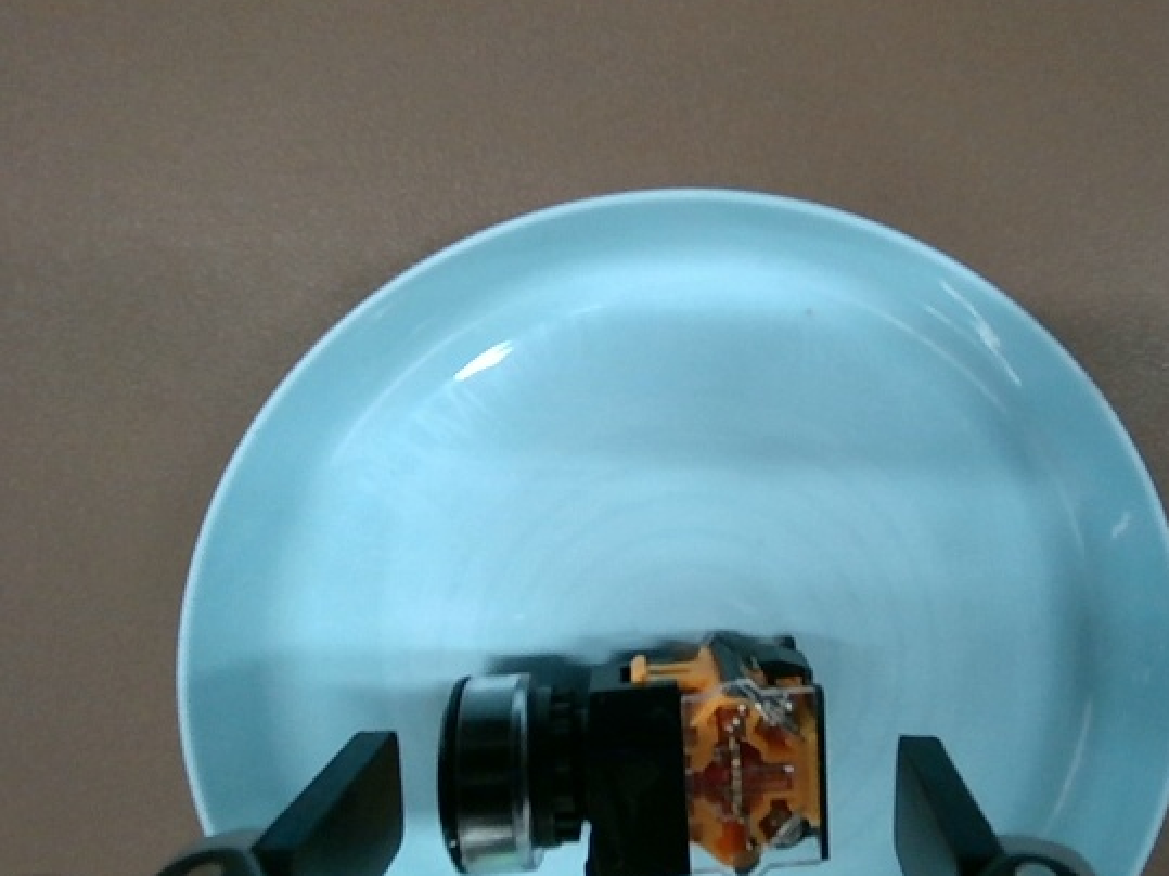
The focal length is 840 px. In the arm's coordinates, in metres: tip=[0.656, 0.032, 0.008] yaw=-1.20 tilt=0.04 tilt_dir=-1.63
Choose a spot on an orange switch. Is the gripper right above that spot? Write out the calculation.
Orange switch: pixel (651, 773)
Going straight down, the gripper lands at: (648, 782)
Error right in the image ≈ 0.002 m
Error up in the image ≈ 0.010 m
Image right, in the arm's axes = (cos(yaw), sin(yaw)) = (cos(-1.20), sin(-1.20)) = (0.362, -0.932)
Image up, in the arm's axes = (-sin(yaw), cos(yaw)) = (0.932, 0.362)
Move = error right × image right + error up × image up = 0.002 × (0.362, -0.932) + 0.010 × (0.932, 0.362) = (0.010, 0.002) m
Goal = tip + move = (0.656, 0.032) + (0.010, 0.002) = (0.666, 0.034) m
Length of the move = √(0.010² + 0.002²) = 0.010 m
Lined up (within 0.02 m)? 0.010 < 0.02, so yes
